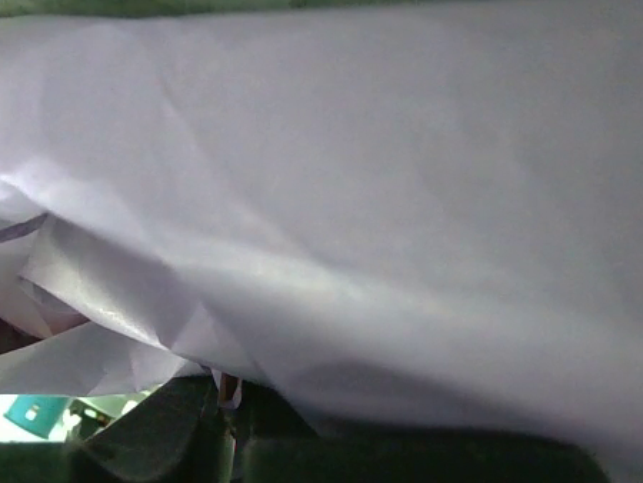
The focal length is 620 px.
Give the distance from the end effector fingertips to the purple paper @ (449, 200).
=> around 3.4 in
